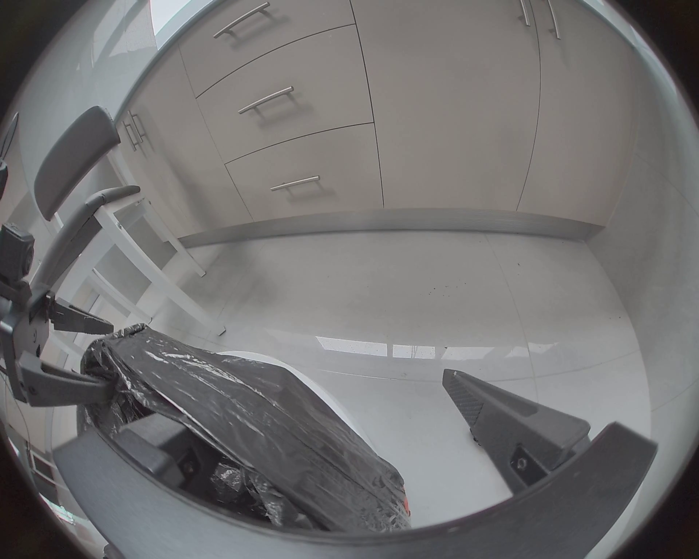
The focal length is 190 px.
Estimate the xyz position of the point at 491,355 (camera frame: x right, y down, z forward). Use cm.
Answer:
(27.6, 14.8, 29.8)

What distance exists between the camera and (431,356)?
0.329 meters

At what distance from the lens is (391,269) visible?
497 millimetres

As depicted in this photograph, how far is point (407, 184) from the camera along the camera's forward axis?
0.430 meters

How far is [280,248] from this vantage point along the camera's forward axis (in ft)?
2.194

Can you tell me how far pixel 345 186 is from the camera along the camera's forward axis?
1.536ft

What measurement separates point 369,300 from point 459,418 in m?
0.304

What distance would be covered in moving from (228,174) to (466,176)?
671mm

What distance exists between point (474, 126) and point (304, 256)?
580 millimetres

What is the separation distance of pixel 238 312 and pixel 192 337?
18.8 cm

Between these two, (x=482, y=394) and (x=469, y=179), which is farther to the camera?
(x=469, y=179)

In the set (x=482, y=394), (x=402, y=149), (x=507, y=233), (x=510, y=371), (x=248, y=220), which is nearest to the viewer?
(x=482, y=394)

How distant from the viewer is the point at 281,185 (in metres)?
0.470

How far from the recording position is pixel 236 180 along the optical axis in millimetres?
495

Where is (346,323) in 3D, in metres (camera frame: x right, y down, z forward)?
(-0.007, 0.099, 0.414)

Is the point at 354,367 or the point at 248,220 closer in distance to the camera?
the point at 354,367

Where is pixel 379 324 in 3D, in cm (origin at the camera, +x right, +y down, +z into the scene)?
(6.5, 9.7, 39.9)

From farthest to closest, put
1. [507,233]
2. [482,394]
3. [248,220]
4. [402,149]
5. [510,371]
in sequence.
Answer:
[248,220], [507,233], [402,149], [510,371], [482,394]

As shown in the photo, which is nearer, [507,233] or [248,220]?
[507,233]

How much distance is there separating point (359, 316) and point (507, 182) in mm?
496

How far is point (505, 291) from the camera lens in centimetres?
37.7

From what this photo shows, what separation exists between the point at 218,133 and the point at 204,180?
197 mm

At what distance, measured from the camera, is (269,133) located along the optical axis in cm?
37.9
